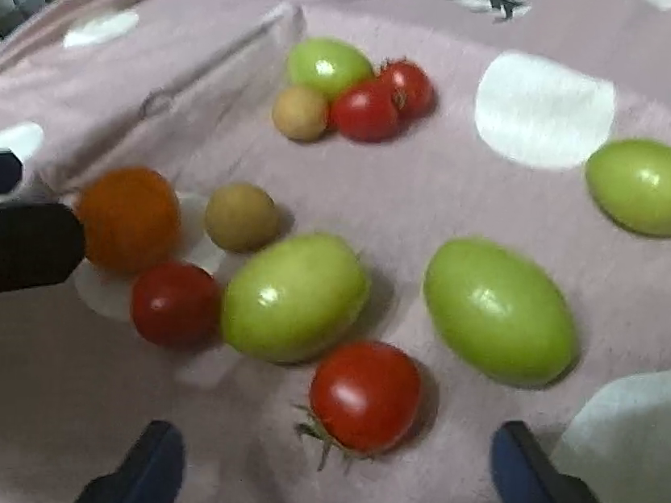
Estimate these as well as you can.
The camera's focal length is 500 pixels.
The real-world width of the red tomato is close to 2.9 centimeters.
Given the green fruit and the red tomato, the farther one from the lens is the green fruit.
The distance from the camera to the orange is 16.7 centimeters.
